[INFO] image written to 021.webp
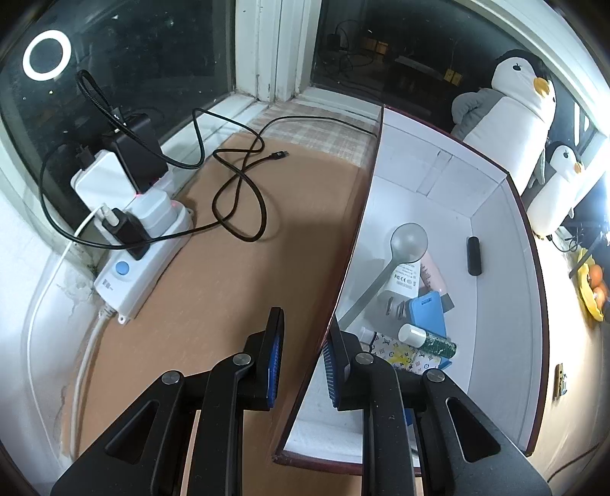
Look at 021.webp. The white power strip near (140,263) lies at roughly 173mm from the camera.
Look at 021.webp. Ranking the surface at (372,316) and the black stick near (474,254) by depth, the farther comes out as the black stick near (474,254).
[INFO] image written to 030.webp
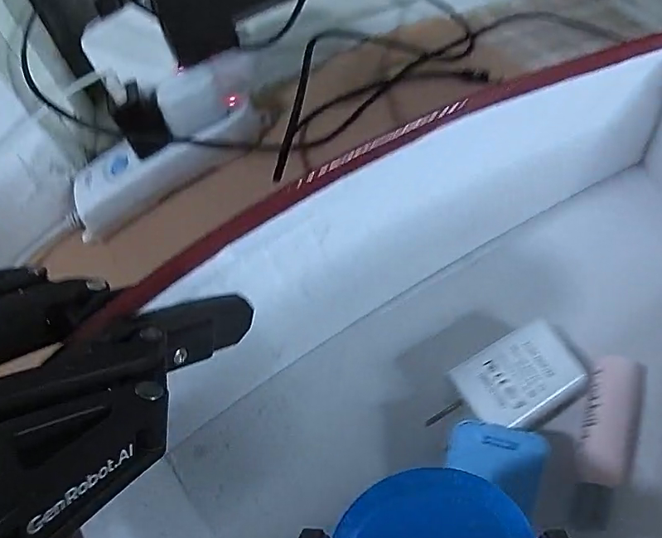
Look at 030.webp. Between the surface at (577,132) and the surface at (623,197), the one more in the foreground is the surface at (577,132).
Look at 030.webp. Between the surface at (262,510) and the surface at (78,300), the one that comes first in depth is the surface at (78,300).
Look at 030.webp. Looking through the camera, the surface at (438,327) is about 223mm away.
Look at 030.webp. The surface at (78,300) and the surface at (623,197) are 257mm apart.
